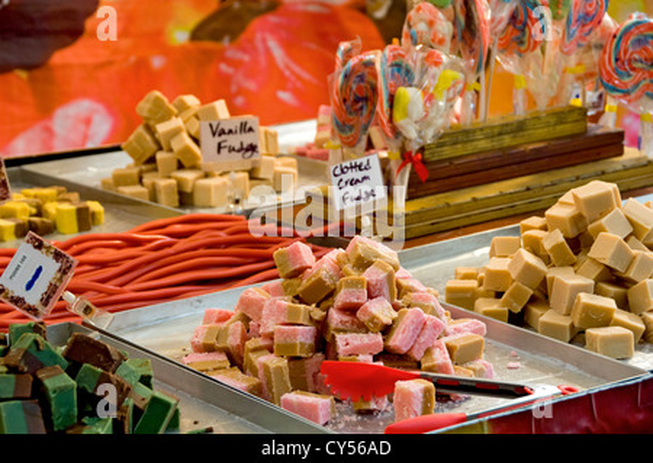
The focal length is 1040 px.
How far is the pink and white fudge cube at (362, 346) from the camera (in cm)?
192.3
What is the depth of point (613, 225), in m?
2.350
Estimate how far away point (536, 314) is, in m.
2.330
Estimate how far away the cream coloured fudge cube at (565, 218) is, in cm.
240.0
